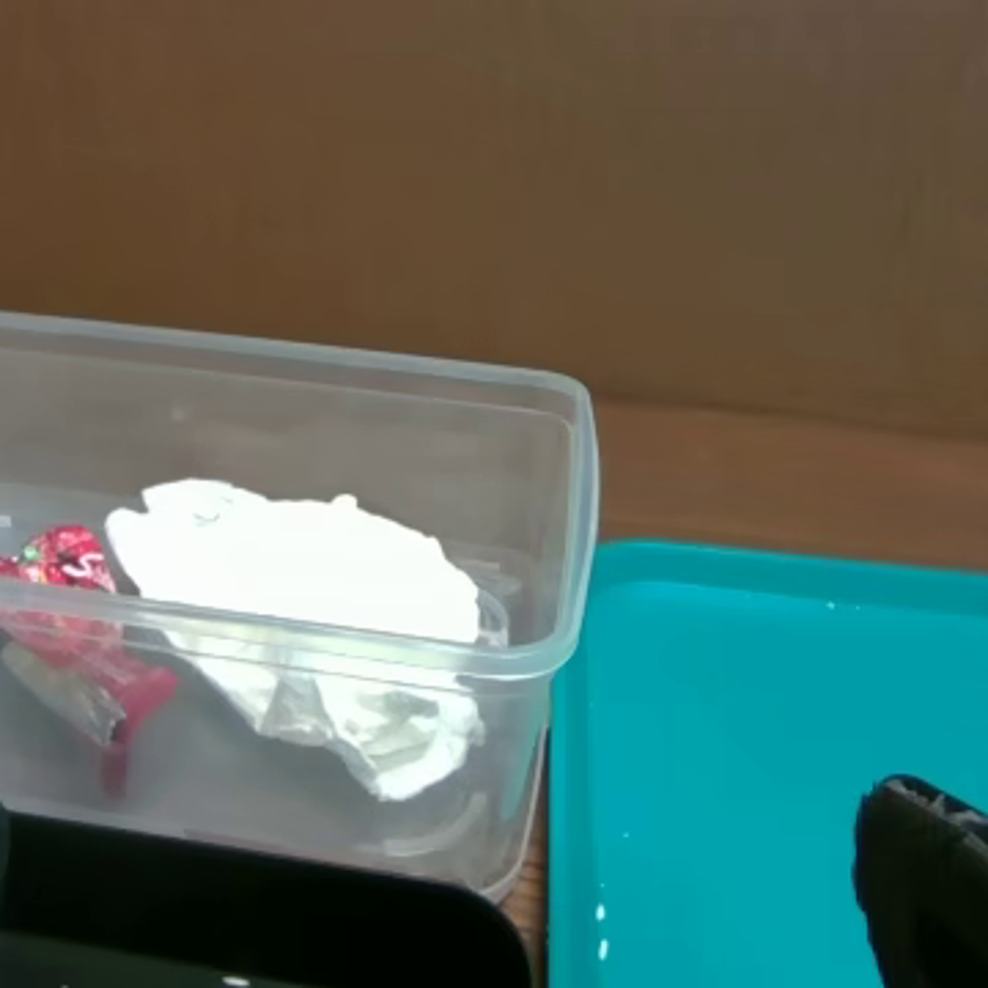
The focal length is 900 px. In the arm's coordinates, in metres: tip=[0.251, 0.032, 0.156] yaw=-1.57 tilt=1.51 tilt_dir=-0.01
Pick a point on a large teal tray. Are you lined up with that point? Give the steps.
Large teal tray: at (778, 676)
Spot straight below the gripper: below the image
Offset right in the image ≈ 0.153 m
Offset up in the image ≈ 0.216 m
Image right, in the arm's axes = (cos(yaw), sin(yaw)) = (cos(-1.57), sin(-1.57)) = (0.001, -1.000)
Image up, in the arm's axes = (-sin(yaw), cos(yaw)) = (1.000, 0.001)
Move = offset right × image right + offset up × image up = 0.153 × (0.001, -1.000) + 0.216 × (1.000, 0.001) = (0.216, -0.153) m
New position = tip + move = (0.251, 0.032) + (0.216, -0.153) = (0.467, -0.121) m
Length of the move = √(0.216² + (-0.153)²) = 0.265 m
Lined up (within 0.02 m)? 0.265 ≥ 0.02, so no
